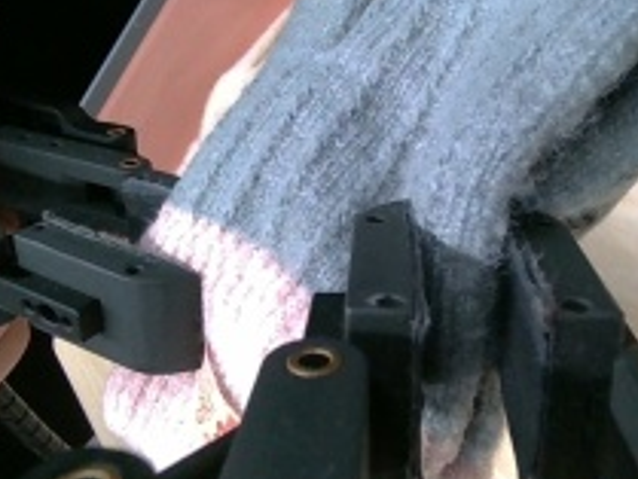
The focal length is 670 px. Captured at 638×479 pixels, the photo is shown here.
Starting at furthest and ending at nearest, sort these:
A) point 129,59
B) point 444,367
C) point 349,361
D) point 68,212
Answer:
point 129,59 > point 68,212 > point 444,367 > point 349,361

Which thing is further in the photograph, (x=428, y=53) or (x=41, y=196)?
(x=41, y=196)

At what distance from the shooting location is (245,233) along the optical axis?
0.122 m

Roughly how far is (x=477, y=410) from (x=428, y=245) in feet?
0.078

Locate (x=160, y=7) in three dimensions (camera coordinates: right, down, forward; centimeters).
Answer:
(-9.7, -14.3, 41.4)

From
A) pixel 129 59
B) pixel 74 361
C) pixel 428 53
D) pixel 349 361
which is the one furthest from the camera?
pixel 74 361

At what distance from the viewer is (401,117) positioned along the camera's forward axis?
115 millimetres

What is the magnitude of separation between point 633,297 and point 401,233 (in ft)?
0.551

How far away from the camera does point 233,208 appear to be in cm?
12.5

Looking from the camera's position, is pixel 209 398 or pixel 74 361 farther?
pixel 74 361

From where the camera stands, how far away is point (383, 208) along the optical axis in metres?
0.102

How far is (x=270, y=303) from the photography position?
117 mm

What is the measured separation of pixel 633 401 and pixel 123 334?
104mm

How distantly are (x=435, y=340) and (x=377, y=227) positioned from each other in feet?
0.058

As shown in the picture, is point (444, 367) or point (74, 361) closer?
point (444, 367)

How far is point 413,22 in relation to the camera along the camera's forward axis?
0.128m

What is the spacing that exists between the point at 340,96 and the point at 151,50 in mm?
325

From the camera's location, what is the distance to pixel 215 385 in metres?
0.144

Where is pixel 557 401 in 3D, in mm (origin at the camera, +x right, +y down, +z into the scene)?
(26, 18, 72)

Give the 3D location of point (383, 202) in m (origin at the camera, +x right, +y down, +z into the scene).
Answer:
(0.011, -0.006, 0.106)

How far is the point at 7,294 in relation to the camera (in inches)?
5.60

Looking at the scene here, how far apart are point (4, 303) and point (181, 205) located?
4.3 centimetres

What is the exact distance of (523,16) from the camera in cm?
9.4
